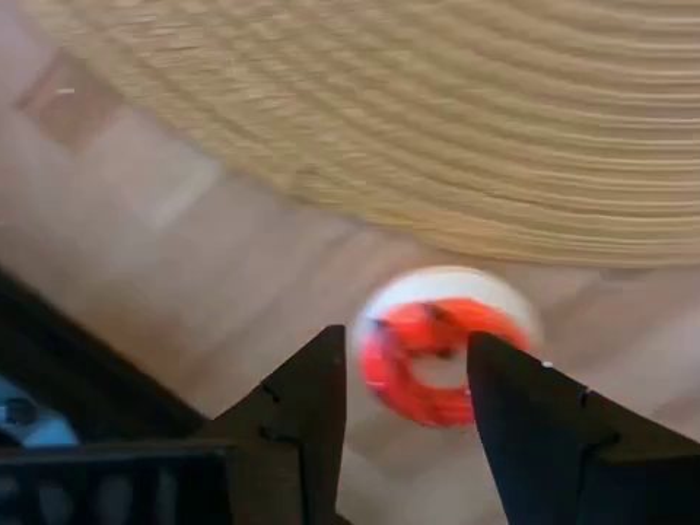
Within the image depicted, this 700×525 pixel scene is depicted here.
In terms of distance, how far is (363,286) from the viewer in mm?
140

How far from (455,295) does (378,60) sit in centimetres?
6.5

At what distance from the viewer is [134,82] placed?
11.2cm

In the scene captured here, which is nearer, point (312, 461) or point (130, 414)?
point (312, 461)

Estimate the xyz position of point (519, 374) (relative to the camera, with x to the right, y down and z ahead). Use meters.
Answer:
(0.030, 0.020, 0.081)

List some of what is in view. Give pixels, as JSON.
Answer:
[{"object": "red-iced donut", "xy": [442, 350]}]

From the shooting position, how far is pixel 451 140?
121 mm

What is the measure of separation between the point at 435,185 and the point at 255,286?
5.9 cm

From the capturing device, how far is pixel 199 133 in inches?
4.65

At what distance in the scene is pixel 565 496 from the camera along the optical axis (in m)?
0.065

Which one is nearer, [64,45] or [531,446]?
[531,446]

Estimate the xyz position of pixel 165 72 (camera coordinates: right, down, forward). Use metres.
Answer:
(-0.043, -0.044, 0.111)

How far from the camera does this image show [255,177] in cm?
12.4

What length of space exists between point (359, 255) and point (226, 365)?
0.057m

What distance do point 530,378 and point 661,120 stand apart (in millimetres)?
86

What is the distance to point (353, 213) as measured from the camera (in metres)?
0.129

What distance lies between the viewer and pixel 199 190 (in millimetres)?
125

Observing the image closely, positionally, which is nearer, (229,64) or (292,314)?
(229,64)
